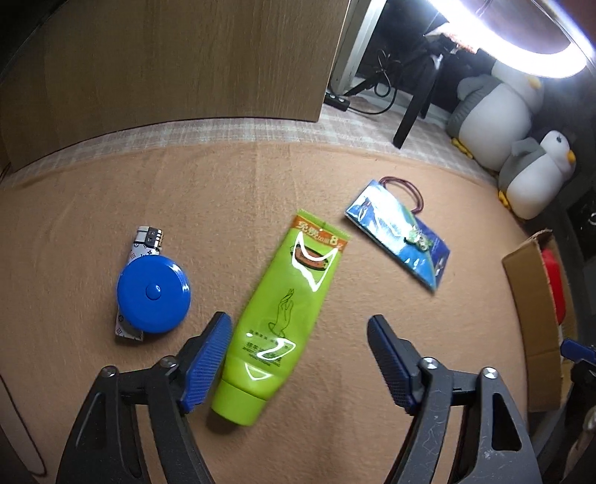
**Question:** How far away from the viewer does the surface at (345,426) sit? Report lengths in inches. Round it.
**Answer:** Looks like 5 inches.

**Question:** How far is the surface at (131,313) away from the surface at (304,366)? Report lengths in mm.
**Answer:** Roughly 112 millimeters.

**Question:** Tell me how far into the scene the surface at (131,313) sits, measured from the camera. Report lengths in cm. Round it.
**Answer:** Somewhere near 10 centimeters.

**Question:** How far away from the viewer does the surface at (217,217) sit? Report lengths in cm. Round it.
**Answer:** Approximately 17 centimeters.

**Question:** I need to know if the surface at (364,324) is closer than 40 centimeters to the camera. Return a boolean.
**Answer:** True

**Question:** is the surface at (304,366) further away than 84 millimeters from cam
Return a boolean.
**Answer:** True

